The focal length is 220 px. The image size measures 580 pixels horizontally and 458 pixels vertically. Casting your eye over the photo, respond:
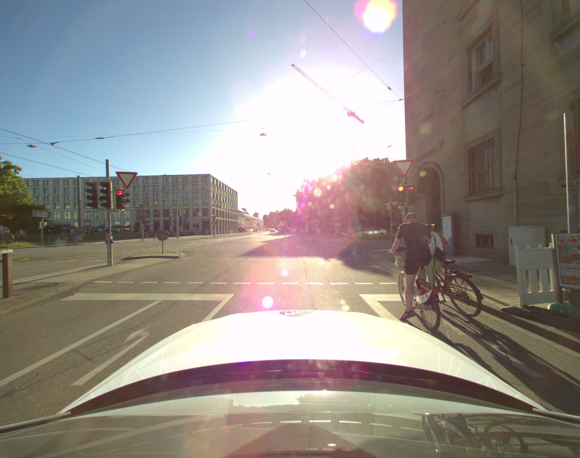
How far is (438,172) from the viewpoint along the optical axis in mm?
11194

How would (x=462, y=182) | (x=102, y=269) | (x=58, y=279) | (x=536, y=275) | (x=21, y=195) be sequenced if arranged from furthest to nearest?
1. (x=21, y=195)
2. (x=462, y=182)
3. (x=102, y=269)
4. (x=58, y=279)
5. (x=536, y=275)

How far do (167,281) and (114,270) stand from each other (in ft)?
10.8

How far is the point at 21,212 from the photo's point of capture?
36740 millimetres

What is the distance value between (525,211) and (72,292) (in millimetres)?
13361

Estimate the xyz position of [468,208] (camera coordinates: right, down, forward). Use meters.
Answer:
(7.54, -0.84, 9.40)

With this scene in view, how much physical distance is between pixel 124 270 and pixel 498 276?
1228 cm

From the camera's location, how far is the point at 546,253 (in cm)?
371

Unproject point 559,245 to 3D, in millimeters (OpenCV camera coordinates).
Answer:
(4415, 299, 3602)

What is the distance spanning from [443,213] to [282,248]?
10.7 metres

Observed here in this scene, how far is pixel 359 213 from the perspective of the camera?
42.9 metres

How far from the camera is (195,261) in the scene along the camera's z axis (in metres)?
10.5

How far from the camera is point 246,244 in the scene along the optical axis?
21.9m

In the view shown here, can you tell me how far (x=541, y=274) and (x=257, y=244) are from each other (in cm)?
1903

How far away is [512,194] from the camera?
7.42m

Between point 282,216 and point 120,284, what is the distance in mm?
70827

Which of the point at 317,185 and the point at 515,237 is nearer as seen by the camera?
the point at 515,237

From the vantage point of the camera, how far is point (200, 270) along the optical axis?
8.09 metres

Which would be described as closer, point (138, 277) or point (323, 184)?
point (138, 277)

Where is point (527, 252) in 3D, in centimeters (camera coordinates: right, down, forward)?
(397, 41, 369)

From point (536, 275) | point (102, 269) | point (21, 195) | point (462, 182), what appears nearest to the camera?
point (536, 275)

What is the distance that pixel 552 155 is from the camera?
6.26 m

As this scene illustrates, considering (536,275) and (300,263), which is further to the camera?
(300,263)
